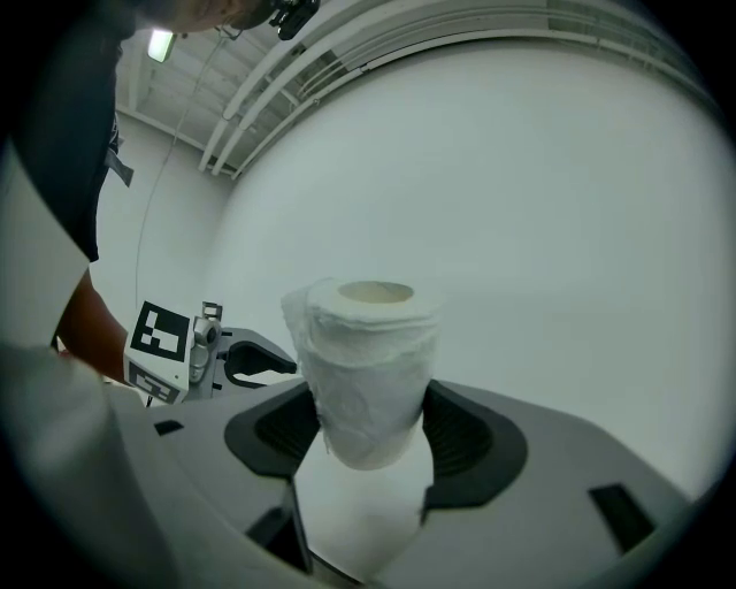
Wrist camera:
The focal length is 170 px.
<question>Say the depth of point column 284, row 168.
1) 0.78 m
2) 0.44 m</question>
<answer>1</answer>
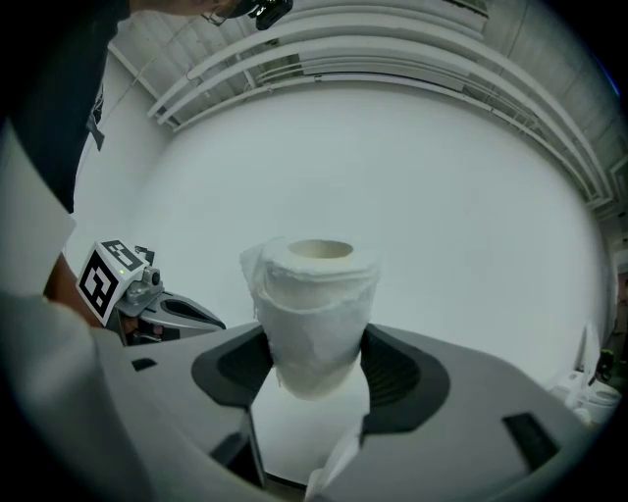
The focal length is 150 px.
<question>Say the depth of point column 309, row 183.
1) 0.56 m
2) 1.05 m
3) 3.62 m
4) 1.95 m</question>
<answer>1</answer>
